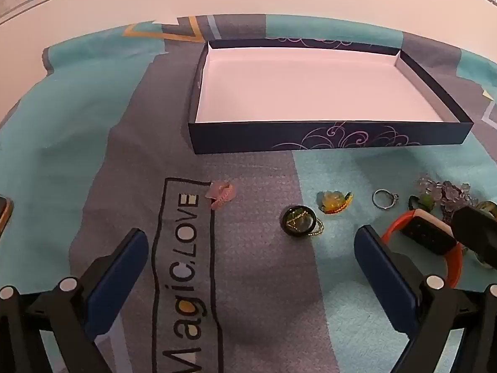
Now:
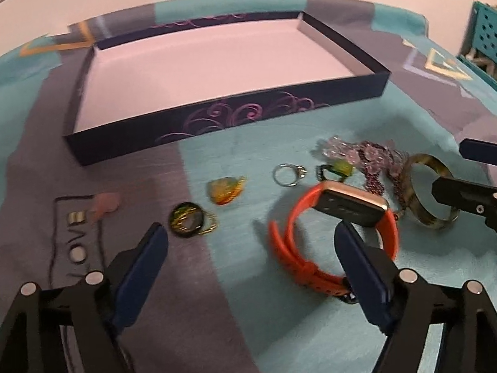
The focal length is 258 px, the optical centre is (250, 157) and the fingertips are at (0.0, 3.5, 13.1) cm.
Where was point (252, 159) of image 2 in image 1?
[356, 180]
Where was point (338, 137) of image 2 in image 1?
[426, 174]
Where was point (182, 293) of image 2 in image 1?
[284, 283]
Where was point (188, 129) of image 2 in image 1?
[304, 142]
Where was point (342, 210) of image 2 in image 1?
[423, 237]
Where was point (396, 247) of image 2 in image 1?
[458, 276]
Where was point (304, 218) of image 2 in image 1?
[393, 237]
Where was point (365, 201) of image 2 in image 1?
[444, 231]
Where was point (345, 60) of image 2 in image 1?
[435, 104]
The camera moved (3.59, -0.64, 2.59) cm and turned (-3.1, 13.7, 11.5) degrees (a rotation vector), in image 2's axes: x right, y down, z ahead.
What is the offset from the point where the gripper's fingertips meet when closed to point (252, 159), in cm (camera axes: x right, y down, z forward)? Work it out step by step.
Same point in image 1: (356, 180)
Lens distortion: too large to triangulate
Depth ≈ 18.2 cm
Right of the camera = (x - centre x) · depth / focal length = (252 - 250) · 18.2 / 258 = 0.1 cm
Down from the camera = (y - centre y) · depth / focal length = (159 - 157) · 18.2 / 258 = 0.1 cm
From the fingertips = (right, down, depth) - fingertips = (0.1, 0.1, 18.2) - (0.0, 3.5, 13.1) = (0.1, -3.4, 5.1) cm
Would the fingertips close on that exact spot? no
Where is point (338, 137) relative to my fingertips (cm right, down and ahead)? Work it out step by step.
Same point in image 1: (426, 174)
Lens distortion: too large to triangulate
Depth ≈ 19.9 cm
Right of the camera ≈ 7.1 cm
Down from the camera ≈ -1.6 cm
From the fingertips = (right, down, depth) - fingertips = (7.1, -1.6, 19.9) - (0.0, 3.5, 13.1) = (7.1, -5.1, 6.8) cm
Would the fingertips close on that exact spot? no
